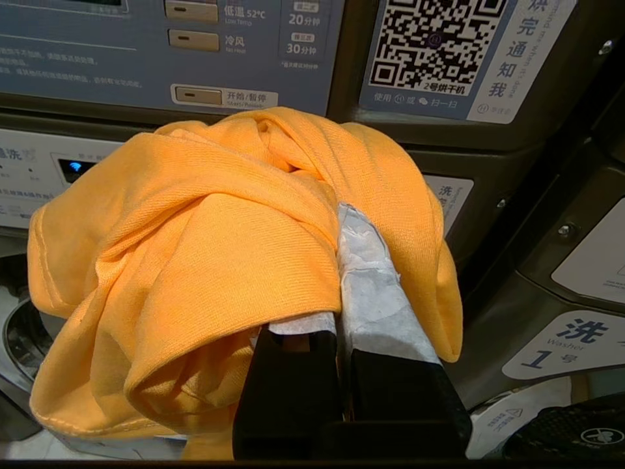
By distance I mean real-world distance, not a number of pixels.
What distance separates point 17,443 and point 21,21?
1.12 m

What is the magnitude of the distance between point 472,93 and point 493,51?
0.03m

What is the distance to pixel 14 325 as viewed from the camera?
1.674ft

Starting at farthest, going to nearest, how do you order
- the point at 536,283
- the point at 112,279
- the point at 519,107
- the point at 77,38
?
1. the point at 536,283
2. the point at 519,107
3. the point at 77,38
4. the point at 112,279

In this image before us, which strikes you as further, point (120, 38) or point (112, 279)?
point (120, 38)

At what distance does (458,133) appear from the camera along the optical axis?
0.927 ft

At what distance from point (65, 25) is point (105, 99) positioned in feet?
0.15

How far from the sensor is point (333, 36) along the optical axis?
229mm

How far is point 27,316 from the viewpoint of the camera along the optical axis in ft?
1.65

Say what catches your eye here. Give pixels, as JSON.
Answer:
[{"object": "orange garment", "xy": [197, 260]}]

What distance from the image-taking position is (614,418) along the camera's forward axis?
0.58 meters

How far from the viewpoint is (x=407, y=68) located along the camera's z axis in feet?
0.82

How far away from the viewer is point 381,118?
27.3cm

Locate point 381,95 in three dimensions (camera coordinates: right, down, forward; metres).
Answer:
(0.041, -0.084, 0.261)

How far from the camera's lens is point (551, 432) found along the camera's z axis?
617 millimetres

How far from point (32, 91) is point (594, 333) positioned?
501mm

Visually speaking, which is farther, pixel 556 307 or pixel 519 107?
pixel 556 307

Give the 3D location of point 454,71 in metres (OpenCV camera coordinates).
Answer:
(0.082, -0.095, 0.251)
